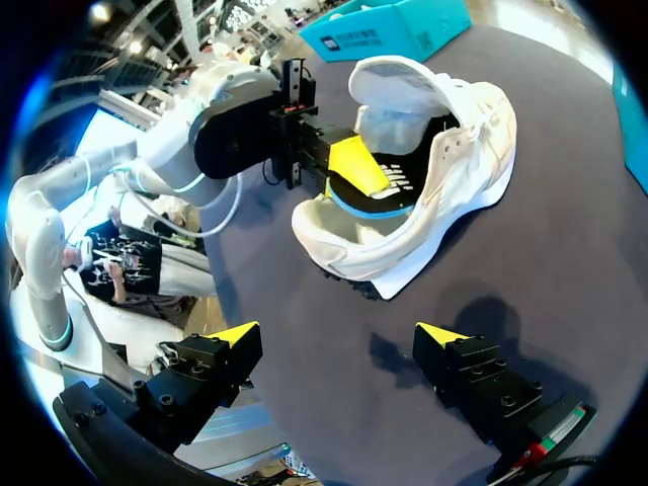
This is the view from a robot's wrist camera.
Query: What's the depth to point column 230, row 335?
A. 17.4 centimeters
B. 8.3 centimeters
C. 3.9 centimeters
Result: B
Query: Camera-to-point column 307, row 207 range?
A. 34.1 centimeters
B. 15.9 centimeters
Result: B
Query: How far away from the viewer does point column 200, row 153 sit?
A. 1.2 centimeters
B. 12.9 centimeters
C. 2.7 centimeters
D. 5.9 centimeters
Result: B
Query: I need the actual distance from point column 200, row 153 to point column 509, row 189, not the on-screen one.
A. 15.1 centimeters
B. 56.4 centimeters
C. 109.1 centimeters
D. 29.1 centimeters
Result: D
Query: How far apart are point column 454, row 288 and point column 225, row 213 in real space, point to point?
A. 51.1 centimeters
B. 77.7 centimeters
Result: A
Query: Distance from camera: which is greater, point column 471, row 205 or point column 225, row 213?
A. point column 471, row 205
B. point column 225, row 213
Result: B
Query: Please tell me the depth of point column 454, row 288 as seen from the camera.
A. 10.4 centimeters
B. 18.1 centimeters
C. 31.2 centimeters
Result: B
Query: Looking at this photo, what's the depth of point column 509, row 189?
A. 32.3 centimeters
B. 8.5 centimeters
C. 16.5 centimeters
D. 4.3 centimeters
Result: C
